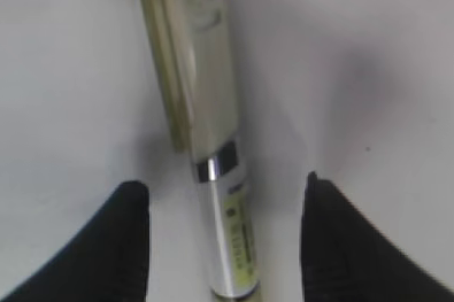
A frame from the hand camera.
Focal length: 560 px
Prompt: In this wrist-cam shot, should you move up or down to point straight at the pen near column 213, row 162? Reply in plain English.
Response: For the fingers to point right at the pen near column 213, row 162, the wrist-cam view says move up.

